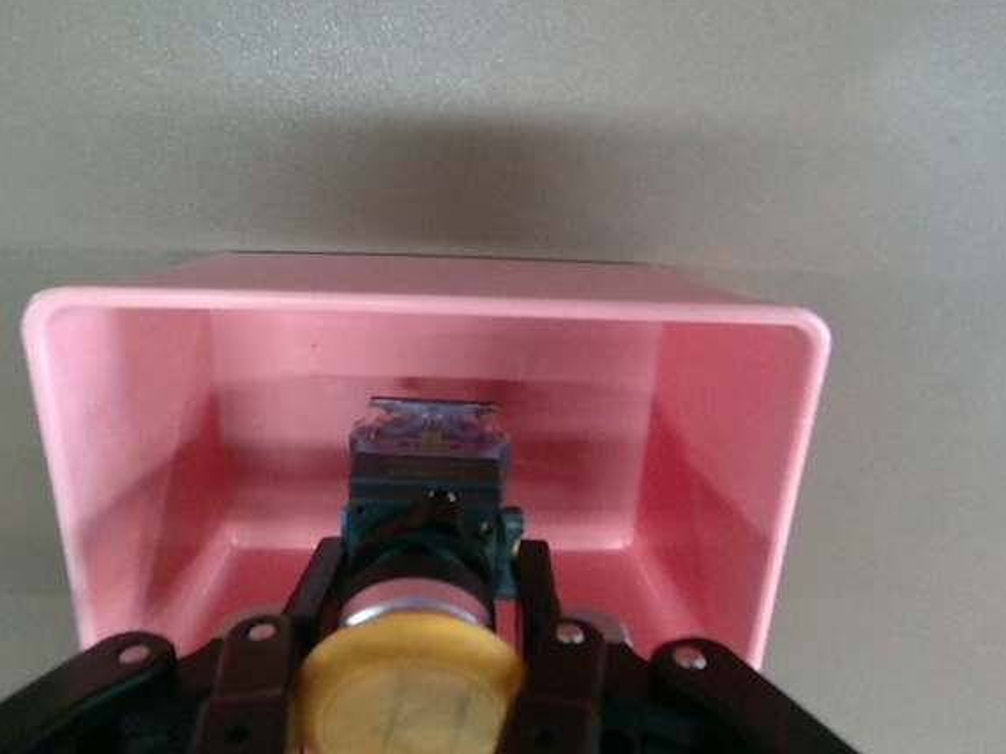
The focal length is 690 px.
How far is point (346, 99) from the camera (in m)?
0.177
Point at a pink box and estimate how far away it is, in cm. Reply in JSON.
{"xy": [202, 387], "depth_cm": 18.5}
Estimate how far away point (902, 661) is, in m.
0.249
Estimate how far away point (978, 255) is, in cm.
20.2
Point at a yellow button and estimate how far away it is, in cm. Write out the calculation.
Position in the image: (410, 682)
Edges: (299, 682), (519, 682)
Size in the image = 519 − 299 = 220 px
Actual size ≈ 3.5 cm
Depth = focal length × actual size ÷ size in the image = 690 × 3.5 ÷ 220 = 11.0 cm
